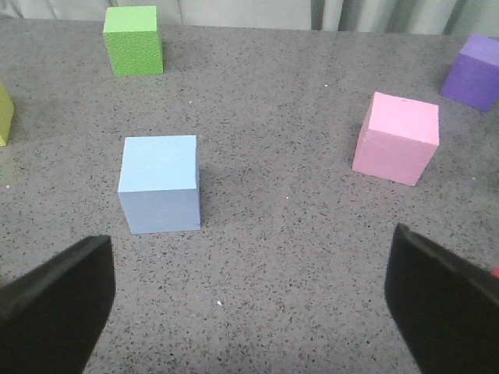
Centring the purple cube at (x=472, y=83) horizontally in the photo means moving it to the left.
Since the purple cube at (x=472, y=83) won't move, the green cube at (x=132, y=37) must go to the right in the image to meet it.
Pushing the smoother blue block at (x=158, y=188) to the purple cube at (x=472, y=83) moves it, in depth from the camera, farther
